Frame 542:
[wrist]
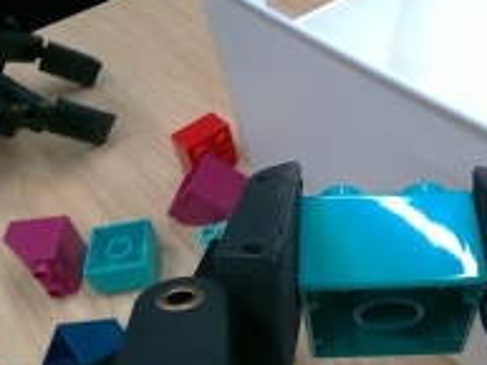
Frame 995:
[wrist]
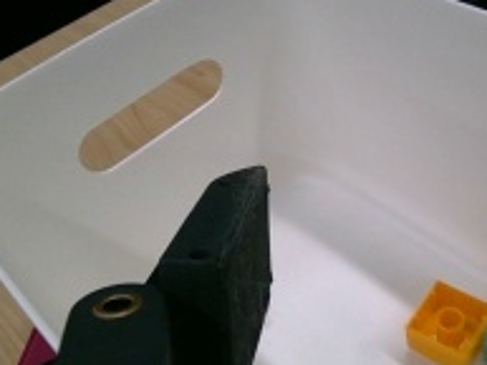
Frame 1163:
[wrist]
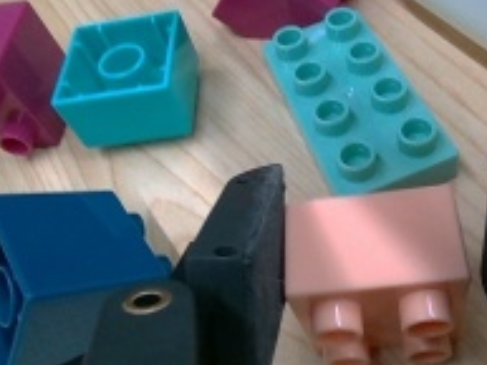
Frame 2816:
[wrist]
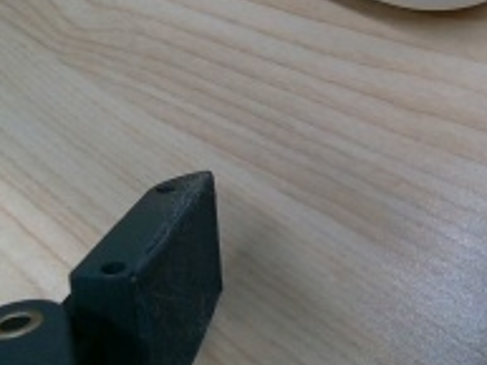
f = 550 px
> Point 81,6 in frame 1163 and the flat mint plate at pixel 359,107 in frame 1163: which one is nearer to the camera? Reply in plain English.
Comparing point 81,6 in frame 1163 with the flat mint plate at pixel 359,107 in frame 1163, the nearer to the camera is the flat mint plate at pixel 359,107 in frame 1163.
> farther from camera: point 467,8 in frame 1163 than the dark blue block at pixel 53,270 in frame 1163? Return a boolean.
True
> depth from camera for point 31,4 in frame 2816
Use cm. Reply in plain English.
Point 31,4 in frame 2816 lies at roughly 15.4 cm from the camera.
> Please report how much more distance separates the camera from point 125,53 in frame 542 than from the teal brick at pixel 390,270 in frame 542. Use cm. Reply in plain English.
Taking the teal brick at pixel 390,270 in frame 542 as the reference, point 125,53 in frame 542 is farther away by 40.3 cm.
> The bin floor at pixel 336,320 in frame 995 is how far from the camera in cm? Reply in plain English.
Relative to the camera, the bin floor at pixel 336,320 in frame 995 sits at a depth of 28.5 cm.
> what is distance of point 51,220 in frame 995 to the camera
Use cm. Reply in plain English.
Measured from the camera, point 51,220 in frame 995 is 25.9 cm away.
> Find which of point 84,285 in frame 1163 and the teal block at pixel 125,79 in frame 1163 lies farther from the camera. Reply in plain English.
Between point 84,285 in frame 1163 and the teal block at pixel 125,79 in frame 1163, the object deeper in the scene is the teal block at pixel 125,79 in frame 1163.
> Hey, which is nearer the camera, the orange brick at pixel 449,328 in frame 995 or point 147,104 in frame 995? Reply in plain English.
Comparing the orange brick at pixel 449,328 in frame 995 and point 147,104 in frame 995, the smaller distance from the camera belongs to the orange brick at pixel 449,328 in frame 995.
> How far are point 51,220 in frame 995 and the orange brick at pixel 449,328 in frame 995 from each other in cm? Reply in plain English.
The vector from point 51,220 in frame 995 to the orange brick at pixel 449,328 in frame 995 has a length of 19.1 cm.
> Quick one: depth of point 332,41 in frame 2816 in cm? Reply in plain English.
Point 332,41 in frame 2816 is at a depth of 13.4 cm.
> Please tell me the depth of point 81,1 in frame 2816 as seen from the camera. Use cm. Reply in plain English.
The depth at point 81,1 in frame 2816 is 15.2 cm.
